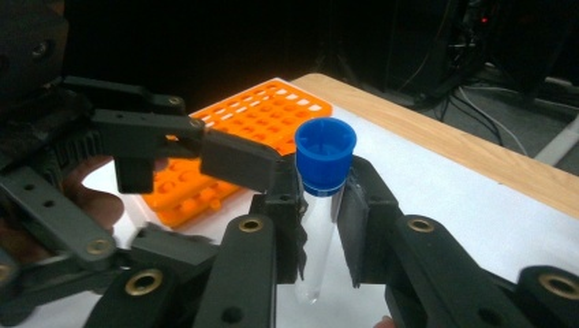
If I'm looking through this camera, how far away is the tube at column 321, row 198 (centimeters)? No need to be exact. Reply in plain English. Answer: The scene depth at the tube at column 321, row 198 is 8 centimetres.
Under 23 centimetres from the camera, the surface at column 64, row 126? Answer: Yes
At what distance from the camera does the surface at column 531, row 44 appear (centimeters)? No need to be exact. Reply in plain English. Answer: From where the picture was taken, the surface at column 531, row 44 is about 136 centimetres away.
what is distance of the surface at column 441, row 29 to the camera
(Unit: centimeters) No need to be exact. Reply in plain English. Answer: The distance between the lens and the surface at column 441, row 29 is 127 centimetres.
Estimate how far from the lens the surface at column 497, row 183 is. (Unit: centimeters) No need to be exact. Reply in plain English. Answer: From the lens, the surface at column 497, row 183 is about 32 centimetres away.
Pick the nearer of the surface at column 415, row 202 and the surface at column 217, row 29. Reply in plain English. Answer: Of the surface at column 415, row 202 and the surface at column 217, row 29, the lower depth value goes to the surface at column 415, row 202.
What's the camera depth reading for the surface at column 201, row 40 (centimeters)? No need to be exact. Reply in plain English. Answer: The surface at column 201, row 40 appears at a camera distance of 110 centimetres.
